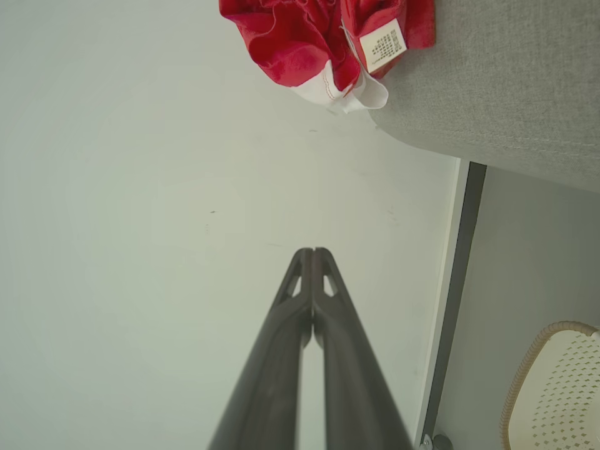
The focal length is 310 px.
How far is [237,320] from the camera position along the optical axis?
0.758 m

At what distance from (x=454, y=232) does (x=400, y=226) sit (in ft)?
0.424

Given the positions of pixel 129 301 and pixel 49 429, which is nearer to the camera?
pixel 129 301

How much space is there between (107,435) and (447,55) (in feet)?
3.986

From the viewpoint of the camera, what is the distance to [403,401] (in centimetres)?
90.4

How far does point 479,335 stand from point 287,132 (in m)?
0.655

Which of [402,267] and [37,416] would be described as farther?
[37,416]

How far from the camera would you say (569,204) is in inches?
18.11

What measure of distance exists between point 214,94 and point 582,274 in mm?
696

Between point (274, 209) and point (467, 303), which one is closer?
point (274, 209)

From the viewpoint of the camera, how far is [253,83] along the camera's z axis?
574mm

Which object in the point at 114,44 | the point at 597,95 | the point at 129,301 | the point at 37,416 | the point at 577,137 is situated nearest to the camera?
the point at 597,95

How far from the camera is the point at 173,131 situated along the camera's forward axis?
59.8cm

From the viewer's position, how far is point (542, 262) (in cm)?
51.6

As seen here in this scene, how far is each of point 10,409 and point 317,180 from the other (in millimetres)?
1051

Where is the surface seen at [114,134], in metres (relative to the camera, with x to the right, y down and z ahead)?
(-0.340, -0.165, 0.593)

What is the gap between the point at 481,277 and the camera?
0.686m

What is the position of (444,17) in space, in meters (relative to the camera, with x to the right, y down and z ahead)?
(0.096, -0.138, 0.202)

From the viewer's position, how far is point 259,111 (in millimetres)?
592

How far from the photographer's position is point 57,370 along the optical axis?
2.563 feet

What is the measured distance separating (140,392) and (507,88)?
101.6 centimetres

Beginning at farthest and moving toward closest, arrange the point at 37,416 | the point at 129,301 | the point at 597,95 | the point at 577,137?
the point at 37,416, the point at 129,301, the point at 577,137, the point at 597,95

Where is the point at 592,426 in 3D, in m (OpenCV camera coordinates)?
(0.474, 0.325, 0.410)
